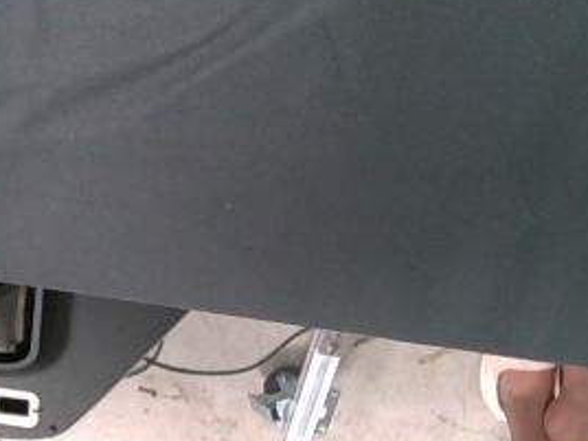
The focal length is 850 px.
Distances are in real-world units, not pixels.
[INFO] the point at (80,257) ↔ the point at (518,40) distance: 13.7 centimetres.
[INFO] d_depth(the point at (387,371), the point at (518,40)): 111.7 centimetres.
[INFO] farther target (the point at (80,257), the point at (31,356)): The point at (31,356).
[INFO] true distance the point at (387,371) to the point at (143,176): 115.4 centimetres.
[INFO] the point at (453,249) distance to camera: 26.2 centimetres.
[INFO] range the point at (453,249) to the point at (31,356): 74.4 centimetres.
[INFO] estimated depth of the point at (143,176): 24.0 centimetres.
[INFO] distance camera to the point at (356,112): 23.8 centimetres.
